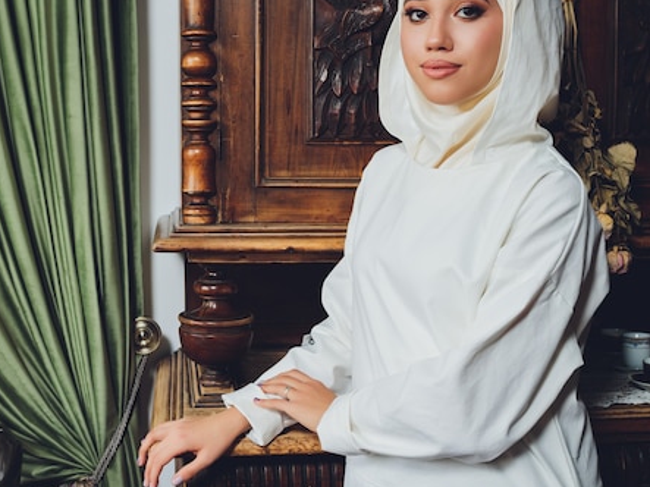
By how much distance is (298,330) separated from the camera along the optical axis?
2.22 m

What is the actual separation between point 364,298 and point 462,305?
177 mm

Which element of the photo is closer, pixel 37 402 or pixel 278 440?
pixel 278 440

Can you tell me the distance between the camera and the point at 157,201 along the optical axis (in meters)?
2.23

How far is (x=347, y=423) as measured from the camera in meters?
1.40

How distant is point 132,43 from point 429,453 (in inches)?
46.1

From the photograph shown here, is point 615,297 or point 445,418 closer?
point 445,418

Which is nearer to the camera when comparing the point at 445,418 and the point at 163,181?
the point at 445,418

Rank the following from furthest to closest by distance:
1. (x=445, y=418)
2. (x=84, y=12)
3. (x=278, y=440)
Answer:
(x=84, y=12), (x=278, y=440), (x=445, y=418)

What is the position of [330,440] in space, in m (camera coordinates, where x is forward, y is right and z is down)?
(1.42, 0.01, 0.28)

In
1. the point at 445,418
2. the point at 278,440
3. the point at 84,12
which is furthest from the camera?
the point at 84,12

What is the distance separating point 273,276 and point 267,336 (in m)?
0.13

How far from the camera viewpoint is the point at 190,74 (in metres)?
1.71

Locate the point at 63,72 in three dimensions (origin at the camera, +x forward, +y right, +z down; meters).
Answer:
(2.03, -0.54, -0.35)

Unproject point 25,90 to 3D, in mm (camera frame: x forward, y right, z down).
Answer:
(2030, -621, -318)

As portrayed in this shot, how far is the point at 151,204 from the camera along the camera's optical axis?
2.23 meters

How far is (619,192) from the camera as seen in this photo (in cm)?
177

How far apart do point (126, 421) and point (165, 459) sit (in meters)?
0.60

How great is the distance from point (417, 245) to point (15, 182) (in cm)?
99

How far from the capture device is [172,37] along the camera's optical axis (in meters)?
2.17

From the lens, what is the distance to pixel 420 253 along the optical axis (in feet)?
4.64

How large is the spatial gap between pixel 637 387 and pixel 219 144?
89 cm

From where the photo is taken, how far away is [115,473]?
2.13 meters
